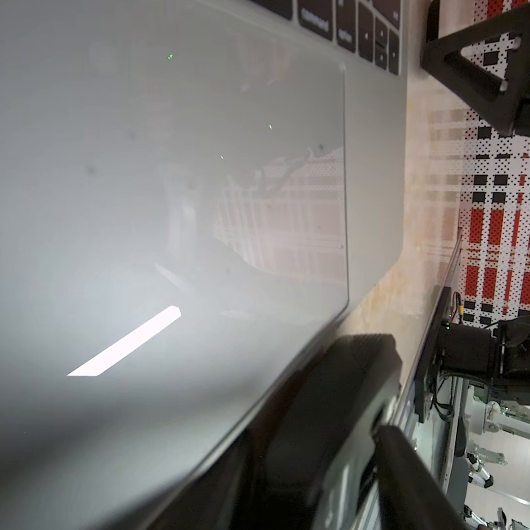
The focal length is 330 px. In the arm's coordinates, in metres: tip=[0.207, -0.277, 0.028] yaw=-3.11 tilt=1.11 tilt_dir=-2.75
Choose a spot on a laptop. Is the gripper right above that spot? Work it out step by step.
Laptop: pixel (119, 145)
Going straight down, the gripper lands at: (309, 446)
Offset right in the picture ~ -0.043 m
Offset up in the picture ~ 0.072 m
Picture right, in the arm's axes = (cos(yaw), sin(yaw)) = (cos(-3.11), sin(-3.11)) = (-1.000, -0.032)
Picture up, in the arm's axes = (-sin(yaw), cos(yaw)) = (0.032, -1.000)
Move = offset right * picture right + offset up * picture up = -0.043 * (-1.000, -0.032) + 0.072 * (0.032, -1.000) = (0.045, -0.071) m
Goal = tip + move = (0.207, -0.277) + (0.045, -0.071) = (0.252, -0.348) m
Length of the move = sqrt(0.045**2 + (-0.071)**2) = 0.084 m
Lined up (within 0.02 m)? 0.084 >= 0.02, so no
